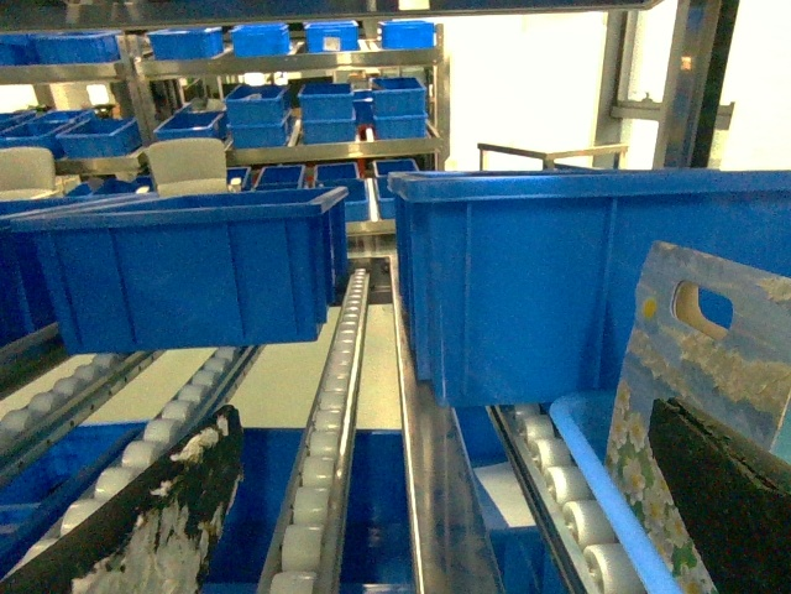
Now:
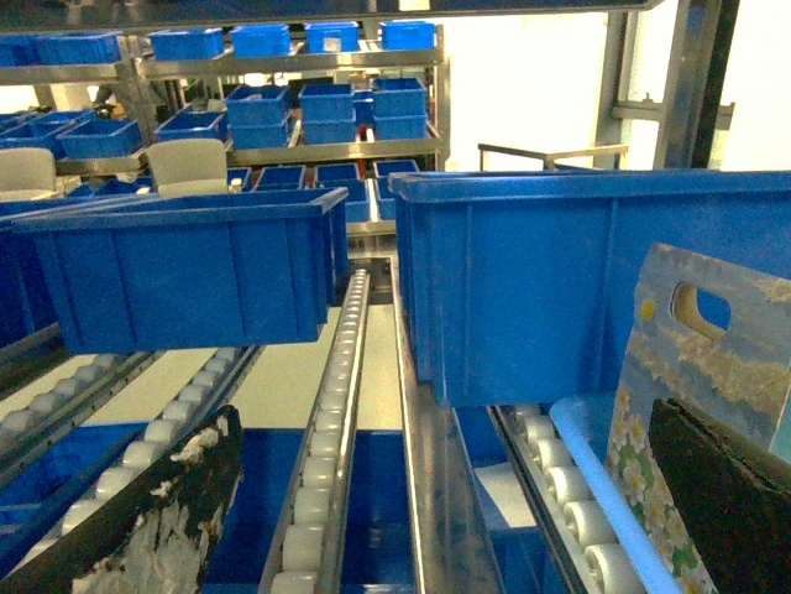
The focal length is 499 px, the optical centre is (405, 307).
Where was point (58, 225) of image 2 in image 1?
[57, 225]
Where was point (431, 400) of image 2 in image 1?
[431, 400]
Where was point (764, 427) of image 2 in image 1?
[766, 426]
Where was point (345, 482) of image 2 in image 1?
[344, 481]
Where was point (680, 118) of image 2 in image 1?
[679, 117]
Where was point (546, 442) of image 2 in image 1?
[546, 441]
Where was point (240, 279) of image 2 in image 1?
[239, 278]
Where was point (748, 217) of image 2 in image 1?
[748, 216]
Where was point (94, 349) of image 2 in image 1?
[93, 349]
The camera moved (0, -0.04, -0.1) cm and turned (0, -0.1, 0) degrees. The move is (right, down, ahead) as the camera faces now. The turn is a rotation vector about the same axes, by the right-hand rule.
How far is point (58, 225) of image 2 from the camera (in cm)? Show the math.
Match in image 1: (57, 225)
Lens distortion: small
With the camera's turn undone = (57, 225) rotated by (0, 0.1, 0) degrees = (58, 225)
Disparity in x = 58 - 58 = 0 px, too small to triangulate
Depth ≈ 54.7 cm
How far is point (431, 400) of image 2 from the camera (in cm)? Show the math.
Match in image 1: (431, 400)
Lens distortion: small
With the camera's turn undone = (431, 400) rotated by (0, 0.1, 0) degrees = (432, 400)
Disparity in x = 432 - 431 = 1 px, too small to triangulate
Depth ≈ 39.3 cm
